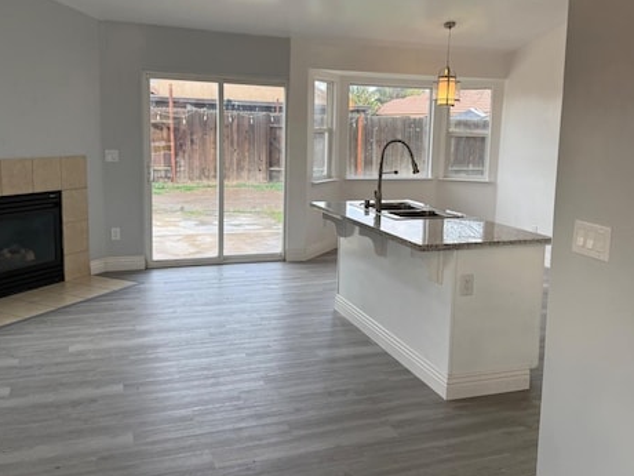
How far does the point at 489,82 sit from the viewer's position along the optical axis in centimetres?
704

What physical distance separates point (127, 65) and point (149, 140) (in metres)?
0.76

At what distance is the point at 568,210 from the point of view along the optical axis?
6.72 feet

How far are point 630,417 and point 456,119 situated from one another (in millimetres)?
5971

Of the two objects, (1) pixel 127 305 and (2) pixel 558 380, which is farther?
(1) pixel 127 305

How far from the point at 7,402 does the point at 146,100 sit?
136 inches

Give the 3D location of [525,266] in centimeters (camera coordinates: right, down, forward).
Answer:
(120, 16, 320)

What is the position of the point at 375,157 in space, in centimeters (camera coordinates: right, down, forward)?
(76, -103, 725)

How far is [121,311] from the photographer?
4.69 meters

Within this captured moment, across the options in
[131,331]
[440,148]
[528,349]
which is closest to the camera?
[528,349]

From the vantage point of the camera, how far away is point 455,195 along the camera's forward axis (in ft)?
24.4

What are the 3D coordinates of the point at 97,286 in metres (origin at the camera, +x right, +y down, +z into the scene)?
(-2.02, 0.44, 5.38)

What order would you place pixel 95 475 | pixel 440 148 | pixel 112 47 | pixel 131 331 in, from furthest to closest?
1. pixel 440 148
2. pixel 112 47
3. pixel 131 331
4. pixel 95 475

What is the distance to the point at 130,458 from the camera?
2.63 m

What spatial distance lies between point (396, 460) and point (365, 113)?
5177 millimetres

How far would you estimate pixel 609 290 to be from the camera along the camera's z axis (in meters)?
1.88

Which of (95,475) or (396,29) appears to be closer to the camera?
(95,475)

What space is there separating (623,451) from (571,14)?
152 centimetres

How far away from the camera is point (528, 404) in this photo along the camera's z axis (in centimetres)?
316

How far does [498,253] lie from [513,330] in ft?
1.61

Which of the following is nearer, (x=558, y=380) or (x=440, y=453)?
(x=558, y=380)

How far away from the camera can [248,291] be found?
17.2 feet

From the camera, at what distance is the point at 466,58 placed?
6.77 m
